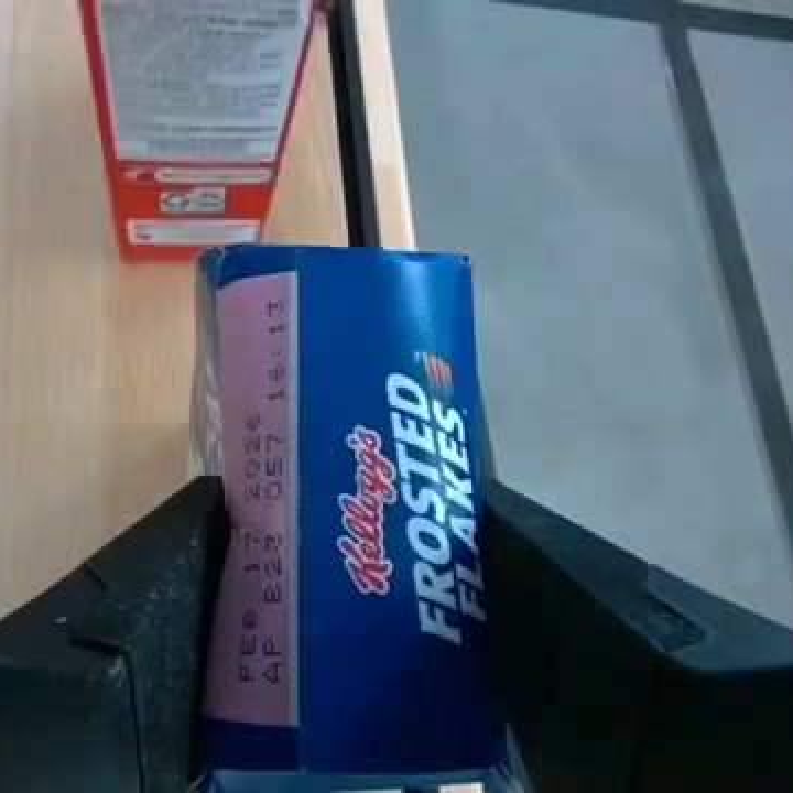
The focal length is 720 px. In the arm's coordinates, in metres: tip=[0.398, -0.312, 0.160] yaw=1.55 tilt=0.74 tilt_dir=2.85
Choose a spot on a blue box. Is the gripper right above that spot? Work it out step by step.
Blue box: at (351, 518)
Spot straight below the gripper: (363, 513)
Offset right in the image ≈ -0.009 m
Offset up in the image ≈ -0.005 m
Image right, in the arm's axes = (cos(yaw), sin(yaw)) = (cos(1.55), sin(1.55)) = (0.021, 1.000)
Image up, in the arm's axes = (-sin(yaw), cos(yaw)) = (-1.000, 0.021)
Move = offset right × image right + offset up × image up = -0.009 × (0.021, 1.000) + (-0.005) × (-1.000, 0.021) = (0.005, -0.009) m
Goal = tip + move = (0.398, -0.312) + (0.005, -0.009) = (0.403, -0.321) m
Length of the move = √(0.005² + (-0.009)²) = 0.010 m
Lined up (within 0.02 m)? 0.010 < 0.02, so yes
